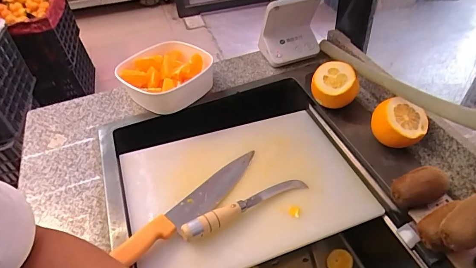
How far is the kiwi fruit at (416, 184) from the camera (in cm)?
46.0
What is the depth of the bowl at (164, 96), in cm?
66.5
